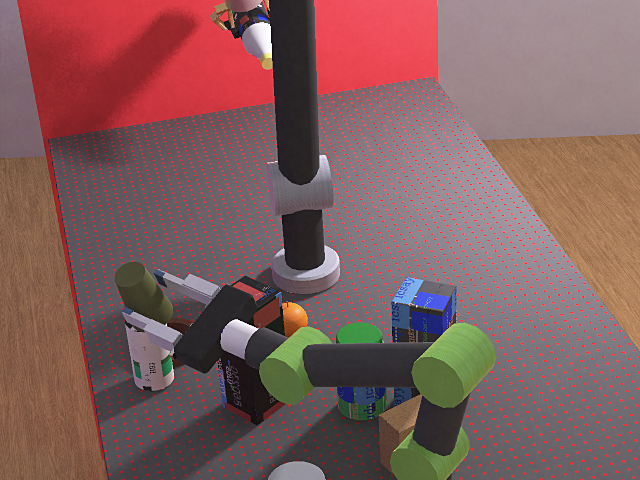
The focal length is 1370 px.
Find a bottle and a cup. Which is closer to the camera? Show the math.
Bottle: pixel (256, 33), depth ≈ 258.6 cm
Cup: pixel (142, 293), depth ≈ 191.6 cm
Compare the depths: 191.6 < 258.6
Closer to the camera: cup
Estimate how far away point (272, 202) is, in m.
2.28
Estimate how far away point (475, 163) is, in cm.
267.1
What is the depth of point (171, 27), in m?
2.79
